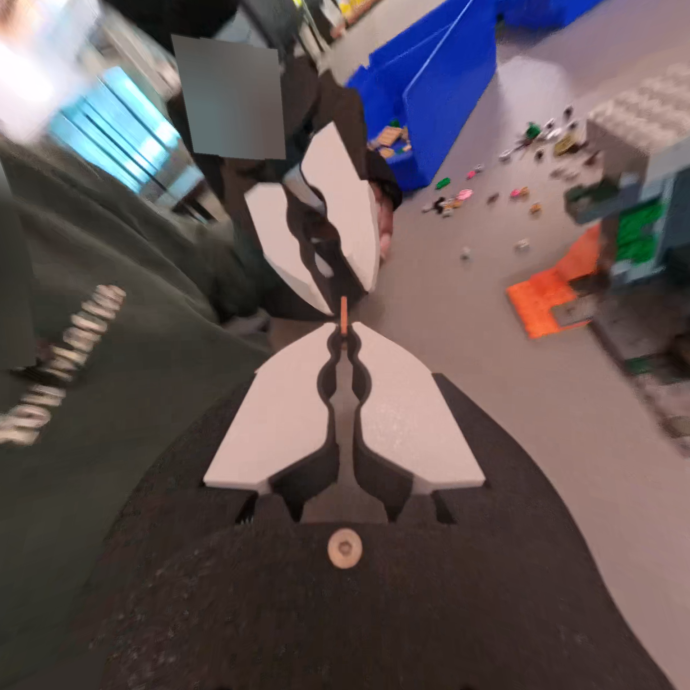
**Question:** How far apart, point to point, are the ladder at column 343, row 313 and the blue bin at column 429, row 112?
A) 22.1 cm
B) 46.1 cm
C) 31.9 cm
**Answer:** C) 31.9 cm

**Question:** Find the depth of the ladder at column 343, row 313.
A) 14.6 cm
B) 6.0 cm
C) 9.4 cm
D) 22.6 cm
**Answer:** A) 14.6 cm

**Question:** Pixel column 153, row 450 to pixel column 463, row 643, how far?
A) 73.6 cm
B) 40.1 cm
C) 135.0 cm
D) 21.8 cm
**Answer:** D) 21.8 cm

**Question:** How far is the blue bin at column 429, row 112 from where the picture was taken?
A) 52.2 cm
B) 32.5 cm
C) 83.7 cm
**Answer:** B) 32.5 cm

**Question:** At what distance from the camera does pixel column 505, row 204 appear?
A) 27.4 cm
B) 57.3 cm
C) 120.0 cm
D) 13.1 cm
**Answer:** A) 27.4 cm

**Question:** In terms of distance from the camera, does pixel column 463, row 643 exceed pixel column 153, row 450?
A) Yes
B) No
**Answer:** B) No

